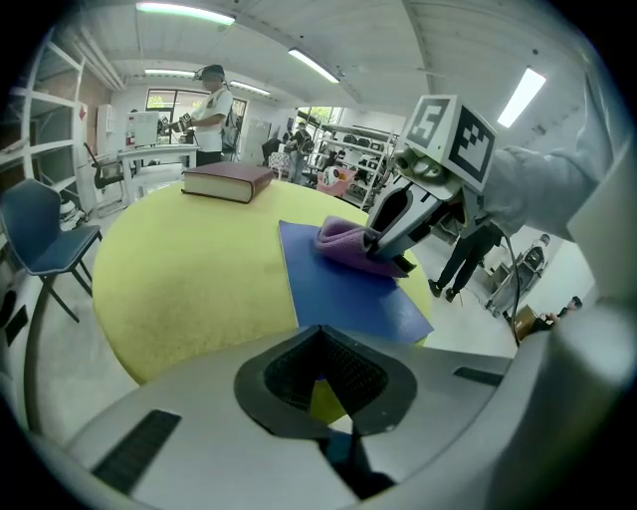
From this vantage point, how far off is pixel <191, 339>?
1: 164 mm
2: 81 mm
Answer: 2
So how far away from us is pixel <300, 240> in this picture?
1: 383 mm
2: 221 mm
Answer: 2
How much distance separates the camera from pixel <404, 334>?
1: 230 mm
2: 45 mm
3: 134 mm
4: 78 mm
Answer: 3
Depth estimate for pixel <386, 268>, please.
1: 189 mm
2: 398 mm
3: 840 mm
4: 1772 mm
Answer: 1
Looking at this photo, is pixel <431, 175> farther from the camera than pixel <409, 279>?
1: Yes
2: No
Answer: 2
